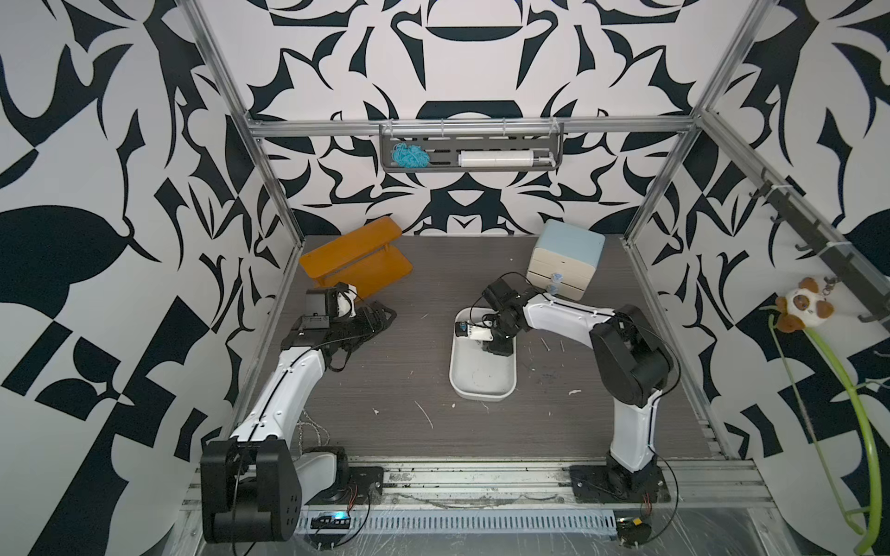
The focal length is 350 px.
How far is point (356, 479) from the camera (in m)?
0.75
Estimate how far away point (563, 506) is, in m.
0.72
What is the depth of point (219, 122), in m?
0.87
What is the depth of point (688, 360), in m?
0.98
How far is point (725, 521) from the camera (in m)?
0.71
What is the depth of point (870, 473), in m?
0.51
